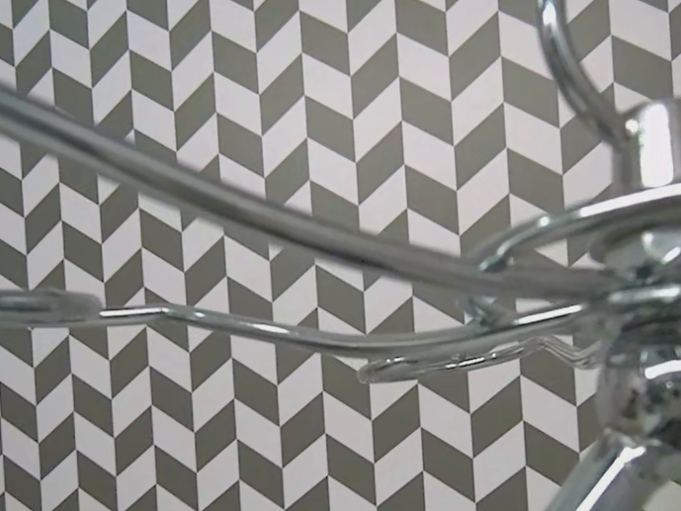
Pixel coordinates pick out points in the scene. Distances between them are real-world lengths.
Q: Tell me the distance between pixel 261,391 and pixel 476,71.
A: Around 7.5 inches.
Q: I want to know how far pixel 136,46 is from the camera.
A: Its depth is about 15.8 inches.
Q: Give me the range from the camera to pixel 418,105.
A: 14.1 inches from the camera.
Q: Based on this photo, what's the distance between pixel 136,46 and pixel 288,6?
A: About 3.5 inches.
